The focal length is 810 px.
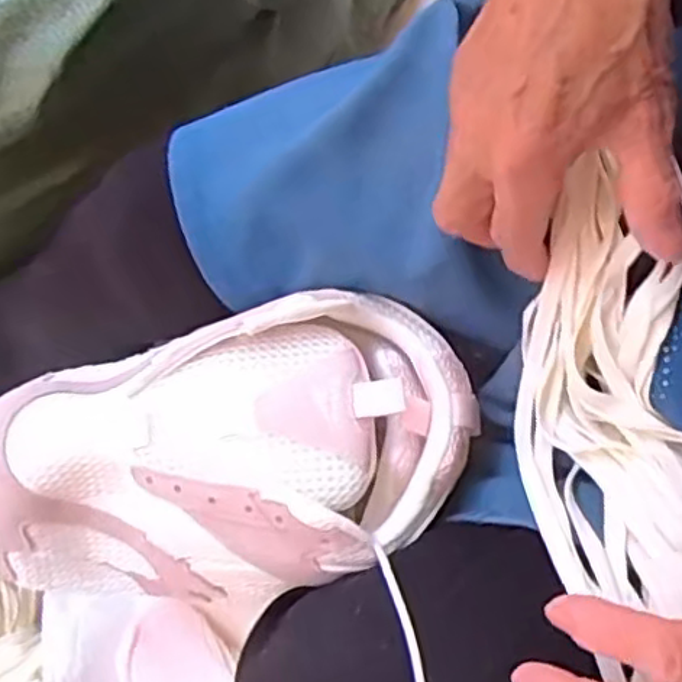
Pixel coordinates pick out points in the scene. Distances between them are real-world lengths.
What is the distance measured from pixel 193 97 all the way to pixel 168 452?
348 millimetres

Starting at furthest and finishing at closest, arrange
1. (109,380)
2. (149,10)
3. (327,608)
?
(149,10), (109,380), (327,608)

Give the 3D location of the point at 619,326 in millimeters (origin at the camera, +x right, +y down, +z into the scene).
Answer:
(116, -6, 334)

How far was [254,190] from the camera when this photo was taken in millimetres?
369

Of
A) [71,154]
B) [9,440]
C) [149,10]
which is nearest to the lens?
[9,440]

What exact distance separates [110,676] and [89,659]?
0.68 inches

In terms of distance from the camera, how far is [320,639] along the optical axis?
1.038 ft

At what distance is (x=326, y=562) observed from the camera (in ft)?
1.14

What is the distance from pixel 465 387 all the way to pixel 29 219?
1.316 feet

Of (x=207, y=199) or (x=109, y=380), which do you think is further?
(x=109, y=380)

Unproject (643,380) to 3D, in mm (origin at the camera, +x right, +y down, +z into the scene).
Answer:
(126, 16, 332)

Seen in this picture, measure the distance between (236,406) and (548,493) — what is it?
139 mm

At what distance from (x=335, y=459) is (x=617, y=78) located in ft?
0.60

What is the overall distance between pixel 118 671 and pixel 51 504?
0.19m

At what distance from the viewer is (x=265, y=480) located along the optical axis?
34.2 cm

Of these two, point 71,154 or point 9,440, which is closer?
point 9,440

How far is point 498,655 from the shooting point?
0.38 metres

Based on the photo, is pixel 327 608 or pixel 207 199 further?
pixel 207 199

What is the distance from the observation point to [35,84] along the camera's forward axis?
465mm

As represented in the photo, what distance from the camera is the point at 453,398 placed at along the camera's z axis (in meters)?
0.36

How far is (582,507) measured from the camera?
33.2 cm

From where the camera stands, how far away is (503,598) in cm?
40.4

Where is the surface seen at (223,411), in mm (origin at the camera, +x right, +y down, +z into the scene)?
(-51, 31, 357)
